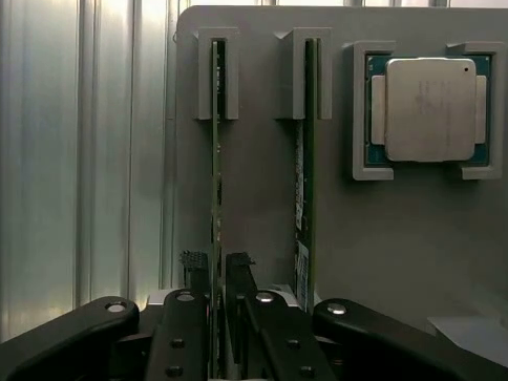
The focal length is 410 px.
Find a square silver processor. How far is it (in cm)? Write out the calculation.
Position in the image: (429, 91)
Edge pixels: (430, 58), (430, 162)
Apparent size = 162 − 58 = 104 px
Physical size ≈ 4.3 cm
Depth = focal length × physical size / apparent size = 410 × 4.3 / 104 = 17.0 cm
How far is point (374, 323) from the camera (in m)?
0.09
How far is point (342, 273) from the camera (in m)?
0.18
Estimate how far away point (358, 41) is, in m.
0.18
